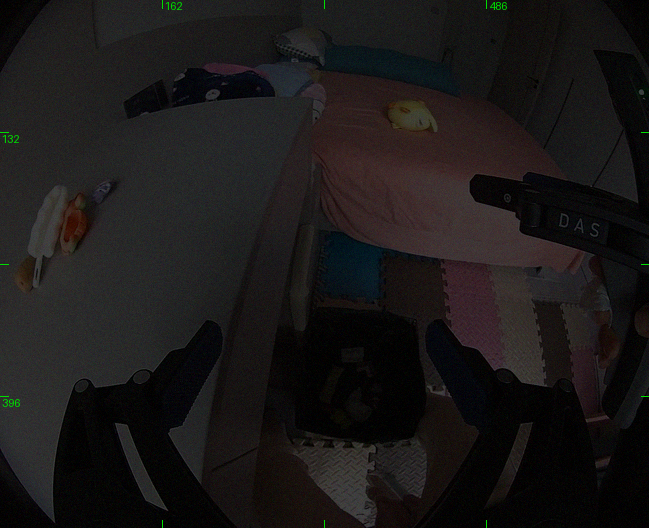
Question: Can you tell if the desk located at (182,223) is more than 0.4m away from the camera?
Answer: No.

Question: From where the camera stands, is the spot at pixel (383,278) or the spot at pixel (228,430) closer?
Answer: The spot at pixel (228,430).

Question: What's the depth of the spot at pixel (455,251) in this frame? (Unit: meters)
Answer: 1.012m.

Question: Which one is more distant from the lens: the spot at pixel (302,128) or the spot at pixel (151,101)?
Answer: The spot at pixel (151,101).

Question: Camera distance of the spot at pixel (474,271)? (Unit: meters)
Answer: 1.078m.

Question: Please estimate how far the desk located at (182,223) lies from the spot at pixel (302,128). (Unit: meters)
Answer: 0.221m.

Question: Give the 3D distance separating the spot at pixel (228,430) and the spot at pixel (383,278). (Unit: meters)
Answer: 0.961m.

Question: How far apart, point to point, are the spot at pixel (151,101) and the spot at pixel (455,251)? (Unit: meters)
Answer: 1.264m.

